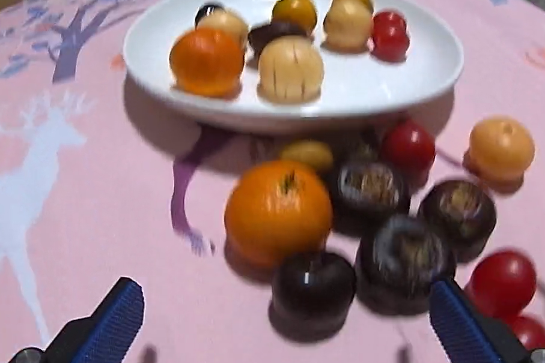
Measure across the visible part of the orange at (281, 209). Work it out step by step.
Real size: about 4.5 cm
Edge pixels: (226, 231), (327, 192)
Apparent size = sqrt((327 - 226)^2 + (231 - 192)^2) = 108 px
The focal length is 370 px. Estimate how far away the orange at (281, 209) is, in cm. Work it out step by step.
Distance = focal length * real size / apparent size = 370 * 4.5 / 108 = 15.4 cm
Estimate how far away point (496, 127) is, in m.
0.19
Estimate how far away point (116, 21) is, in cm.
35.6
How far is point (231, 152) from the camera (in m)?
0.21
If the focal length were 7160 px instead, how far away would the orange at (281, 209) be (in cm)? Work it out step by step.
Distance = focal length * real size / apparent size = 7160 * 4.5 / 108 = 298.3 cm
